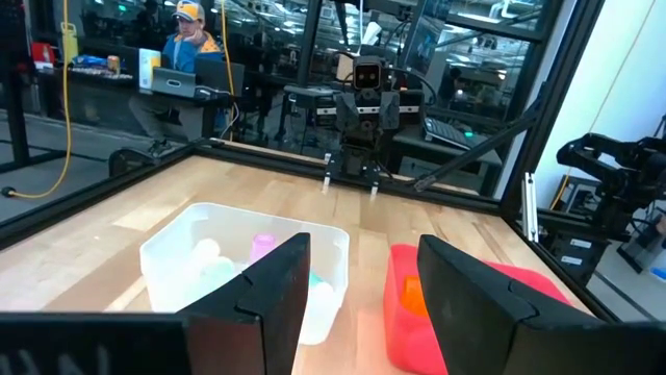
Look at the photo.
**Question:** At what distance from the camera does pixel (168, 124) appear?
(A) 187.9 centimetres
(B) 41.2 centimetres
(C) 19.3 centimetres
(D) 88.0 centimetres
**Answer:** (A)

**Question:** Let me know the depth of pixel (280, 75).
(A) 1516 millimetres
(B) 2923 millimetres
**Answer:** (B)

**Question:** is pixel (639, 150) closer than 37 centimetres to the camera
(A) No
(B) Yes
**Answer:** (A)

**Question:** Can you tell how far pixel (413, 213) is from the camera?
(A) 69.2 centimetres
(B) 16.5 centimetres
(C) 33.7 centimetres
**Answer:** (A)

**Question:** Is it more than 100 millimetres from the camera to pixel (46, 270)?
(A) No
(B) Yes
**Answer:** (B)

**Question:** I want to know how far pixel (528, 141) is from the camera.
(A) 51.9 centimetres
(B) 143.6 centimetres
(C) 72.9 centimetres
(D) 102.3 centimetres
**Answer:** (C)

